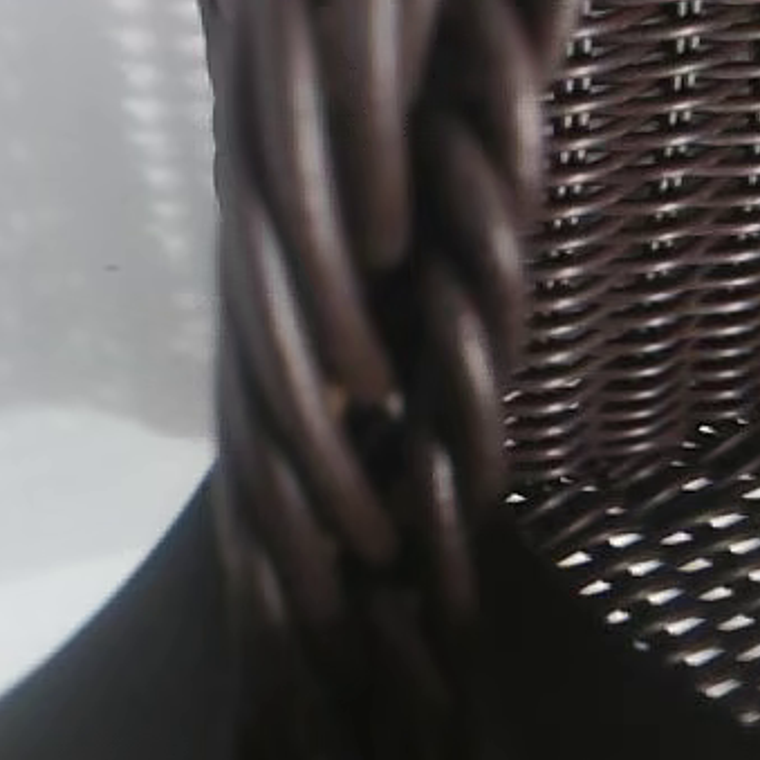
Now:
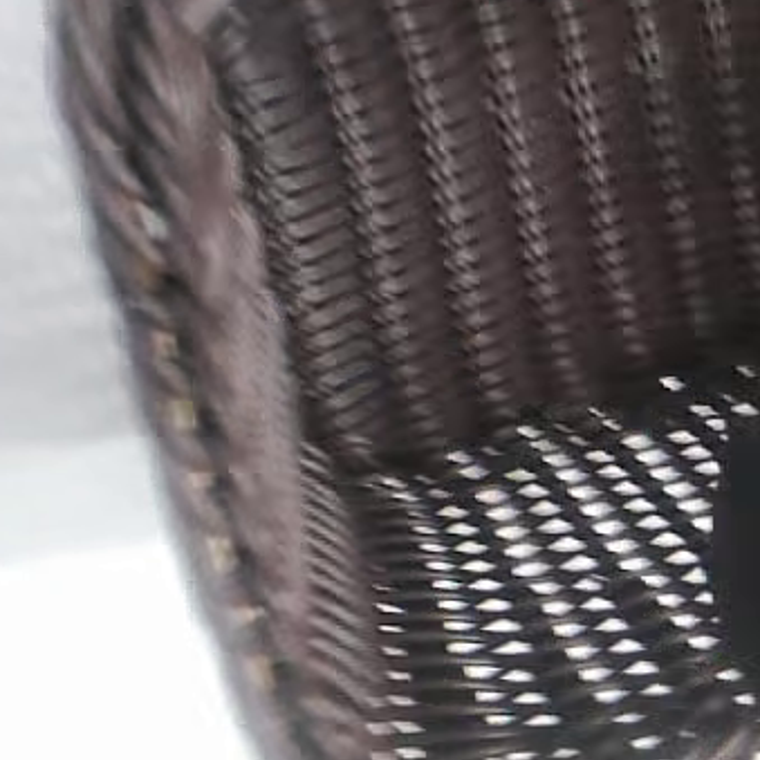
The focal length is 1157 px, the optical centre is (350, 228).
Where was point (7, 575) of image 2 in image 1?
out of view
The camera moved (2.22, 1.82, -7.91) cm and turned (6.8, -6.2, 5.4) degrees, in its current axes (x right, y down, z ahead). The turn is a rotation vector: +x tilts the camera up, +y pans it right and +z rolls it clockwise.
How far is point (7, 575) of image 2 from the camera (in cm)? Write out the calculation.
Same point in image 1: out of view, so can't triangulate
Depth ≈ 29.3 cm
